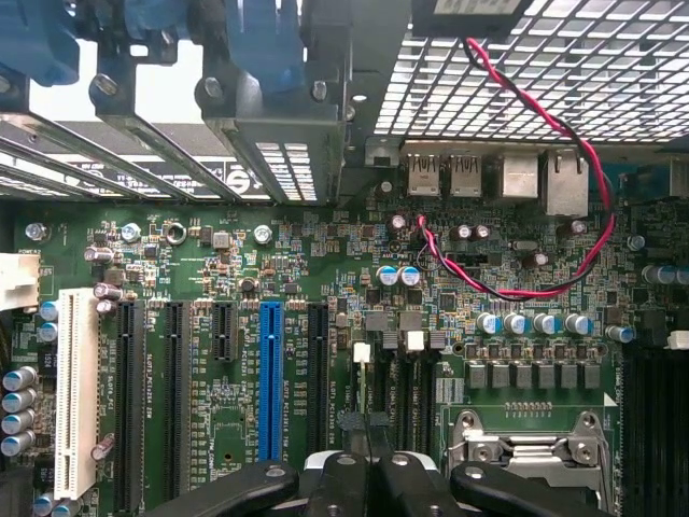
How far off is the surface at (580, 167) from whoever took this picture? ~16.4 centimeters
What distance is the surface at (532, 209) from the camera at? ~17.7 centimeters
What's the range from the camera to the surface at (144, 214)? ~18.9 centimeters
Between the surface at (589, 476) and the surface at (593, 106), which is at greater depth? the surface at (589, 476)
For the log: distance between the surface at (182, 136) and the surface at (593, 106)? ~16.2 centimeters
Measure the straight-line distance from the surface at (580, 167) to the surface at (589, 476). ~13.5 centimeters
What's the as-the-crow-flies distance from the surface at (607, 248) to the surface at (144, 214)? ~21.2 centimeters
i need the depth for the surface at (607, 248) ~19.5 centimeters
